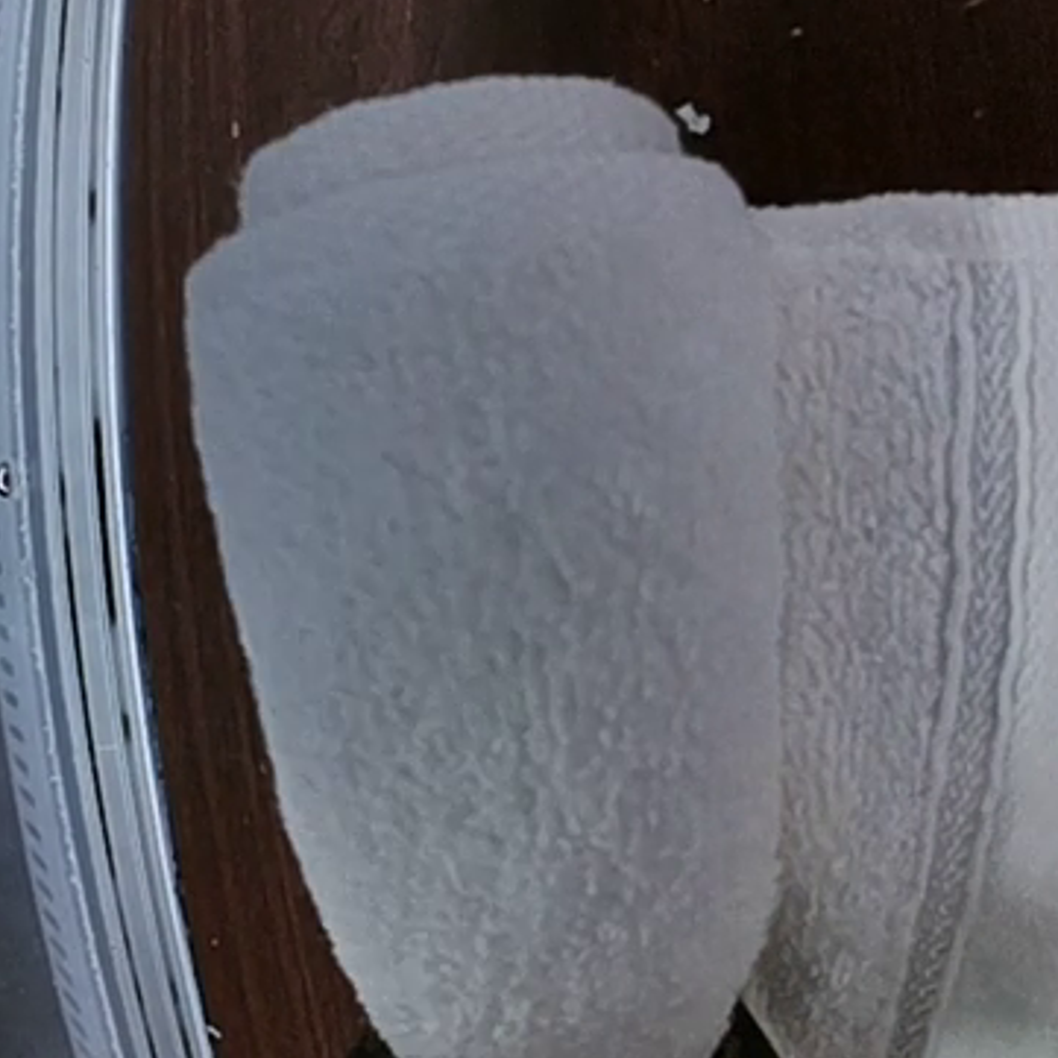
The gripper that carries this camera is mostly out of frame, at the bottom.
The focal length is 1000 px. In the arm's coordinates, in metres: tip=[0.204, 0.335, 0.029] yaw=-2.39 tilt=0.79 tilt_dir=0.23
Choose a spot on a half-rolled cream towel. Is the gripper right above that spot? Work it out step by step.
Half-rolled cream towel: at (485, 326)
Spot straight below the gripper: (694, 945)
Gap right in the picture ≈ 0.017 m, after correcting for the viewing angle (in raw pixels, the point is left of the landing spot)
Gap up in the picture ≈ 0.066 m
Picture right, in the arm's axes = (cos(yaw), sin(yaw)) = (cos(-2.39), sin(-2.39)) = (-0.731, -0.683)
Picture up, in the arm's axes = (-sin(yaw), cos(yaw)) = (0.683, -0.731)
Move = gap right × picture right + gap up × picture up = 0.017 × (-0.731, -0.683) + 0.066 × (0.683, -0.731) = (0.033, -0.060) m
New position = tip + move = (0.204, 0.335) + (0.033, -0.060) = (0.237, 0.275) m
Distance to move = √(0.033² + (-0.060)²) = 0.068 m
Lined up (within 0.02 m)? 0.068 ≥ 0.02, so no
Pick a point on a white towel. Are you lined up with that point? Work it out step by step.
White towel: at (980, 546)
Spot straight below the gripper: (694, 945)
Gap right in the picture ≈ 0.034 m
Gap up in the picture ≈ 0.051 m
Picture right, in the arm's axes = (cos(yaw), sin(yaw)) = (cos(-2.39), sin(-2.39)) = (-0.731, -0.683)
Picture up, in the arm's axes = (-sin(yaw), cos(yaw)) = (0.683, -0.731)
Move = gap right × picture right + gap up × picture up = 0.034 × (-0.731, -0.683) + 0.051 × (0.683, -0.731) = (0.010, -0.061) m
New position = tip + move = (0.204, 0.335) + (0.010, -0.061) = (0.214, 0.274) m
Distance to move = √(0.010² + (-0.061)²) = 0.062 m
Lined up (within 0.02 m)? 0.062 ≥ 0.02, so no
